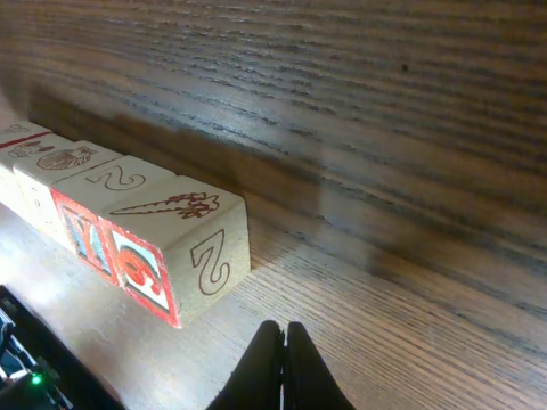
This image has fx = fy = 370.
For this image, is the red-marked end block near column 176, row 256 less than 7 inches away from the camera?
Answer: Yes
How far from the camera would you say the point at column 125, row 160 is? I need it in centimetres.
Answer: 13.7
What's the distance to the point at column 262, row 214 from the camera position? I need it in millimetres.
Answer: 107
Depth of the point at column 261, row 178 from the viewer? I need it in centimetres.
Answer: 10.1
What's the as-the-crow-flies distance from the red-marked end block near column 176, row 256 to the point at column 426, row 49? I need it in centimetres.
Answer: 7.1
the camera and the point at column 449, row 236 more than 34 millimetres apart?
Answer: Yes
